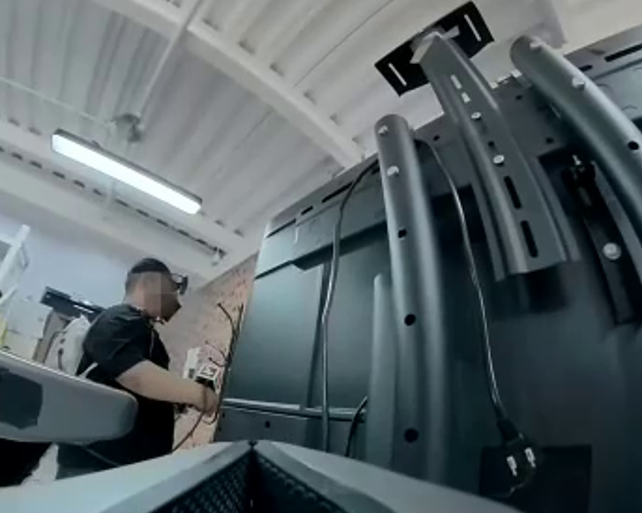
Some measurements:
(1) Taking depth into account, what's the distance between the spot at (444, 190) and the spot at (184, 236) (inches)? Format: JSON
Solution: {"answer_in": 116.2}
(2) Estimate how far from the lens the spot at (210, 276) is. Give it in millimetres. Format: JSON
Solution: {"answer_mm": 2906}
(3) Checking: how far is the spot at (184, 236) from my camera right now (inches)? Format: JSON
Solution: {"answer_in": 110.8}
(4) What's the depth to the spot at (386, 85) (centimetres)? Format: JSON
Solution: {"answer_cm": 162.2}
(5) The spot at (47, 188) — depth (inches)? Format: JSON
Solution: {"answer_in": 75.0}
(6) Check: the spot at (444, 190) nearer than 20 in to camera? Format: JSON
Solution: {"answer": true}
